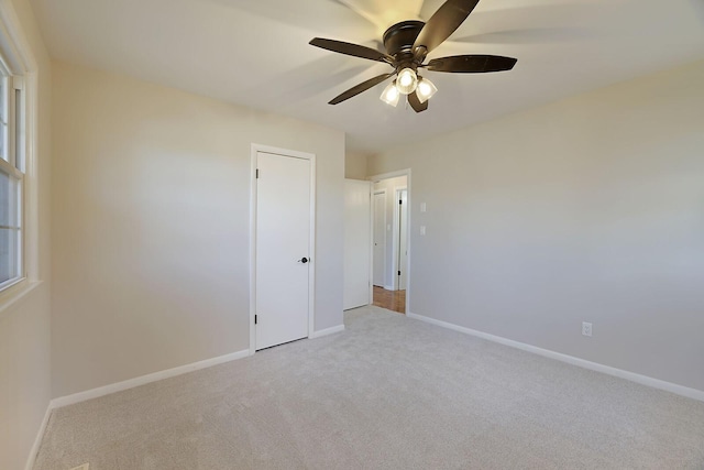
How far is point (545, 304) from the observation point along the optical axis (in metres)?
2.91

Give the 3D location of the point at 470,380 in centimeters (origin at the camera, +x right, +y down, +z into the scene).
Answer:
(97, 119, 243)

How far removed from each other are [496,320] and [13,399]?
366cm

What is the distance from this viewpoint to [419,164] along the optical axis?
4.06m

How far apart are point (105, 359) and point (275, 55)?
8.33 feet

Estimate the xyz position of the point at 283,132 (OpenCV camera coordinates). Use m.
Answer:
(-0.72, -1.07, 3.11)

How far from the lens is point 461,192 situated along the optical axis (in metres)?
3.60

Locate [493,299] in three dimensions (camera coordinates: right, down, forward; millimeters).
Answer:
(1569, 720, 3301)

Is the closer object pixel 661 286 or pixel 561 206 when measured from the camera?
pixel 661 286

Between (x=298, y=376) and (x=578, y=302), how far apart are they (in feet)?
8.45

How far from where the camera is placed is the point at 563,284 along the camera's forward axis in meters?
2.79

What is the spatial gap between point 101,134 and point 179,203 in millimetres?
689

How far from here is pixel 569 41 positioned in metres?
1.87

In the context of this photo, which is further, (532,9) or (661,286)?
(661,286)

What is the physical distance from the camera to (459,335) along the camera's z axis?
11.4 ft

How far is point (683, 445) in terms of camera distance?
1712 mm

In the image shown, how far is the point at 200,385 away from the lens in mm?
2342

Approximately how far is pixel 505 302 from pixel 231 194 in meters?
3.02

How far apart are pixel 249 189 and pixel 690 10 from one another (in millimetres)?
3201

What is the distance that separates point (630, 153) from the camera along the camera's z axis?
242 centimetres

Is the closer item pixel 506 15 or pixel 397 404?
pixel 506 15

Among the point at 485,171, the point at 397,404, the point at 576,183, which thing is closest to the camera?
the point at 397,404

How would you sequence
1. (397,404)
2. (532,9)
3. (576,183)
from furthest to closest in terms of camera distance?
(576,183) > (397,404) > (532,9)
